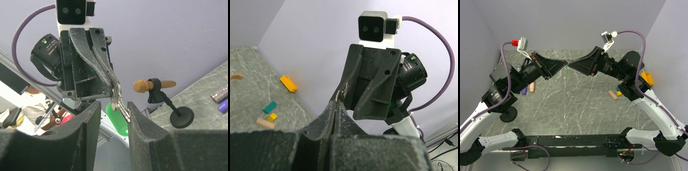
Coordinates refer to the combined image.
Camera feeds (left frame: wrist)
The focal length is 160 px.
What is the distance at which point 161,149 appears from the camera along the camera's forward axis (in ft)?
0.125

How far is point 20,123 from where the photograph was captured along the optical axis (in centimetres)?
278.0

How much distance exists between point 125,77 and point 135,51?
0.142 m

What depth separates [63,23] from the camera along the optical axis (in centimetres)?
23.5

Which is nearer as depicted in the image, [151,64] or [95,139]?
[95,139]

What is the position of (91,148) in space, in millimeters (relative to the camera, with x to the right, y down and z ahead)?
(-15, 41, 103)

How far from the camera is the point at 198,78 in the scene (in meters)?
0.814

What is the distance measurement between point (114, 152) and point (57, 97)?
0.422 metres

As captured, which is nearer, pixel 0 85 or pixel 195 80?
pixel 195 80

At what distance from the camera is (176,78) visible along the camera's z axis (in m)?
0.807

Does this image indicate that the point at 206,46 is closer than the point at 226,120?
No

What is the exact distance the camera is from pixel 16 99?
2981mm

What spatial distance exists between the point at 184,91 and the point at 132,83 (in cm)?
27.3

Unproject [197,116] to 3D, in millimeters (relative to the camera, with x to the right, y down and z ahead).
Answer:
(358, 134, 647)

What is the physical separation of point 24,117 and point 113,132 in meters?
2.880

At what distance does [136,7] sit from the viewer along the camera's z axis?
63.8 centimetres

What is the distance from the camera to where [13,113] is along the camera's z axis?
2.838 meters
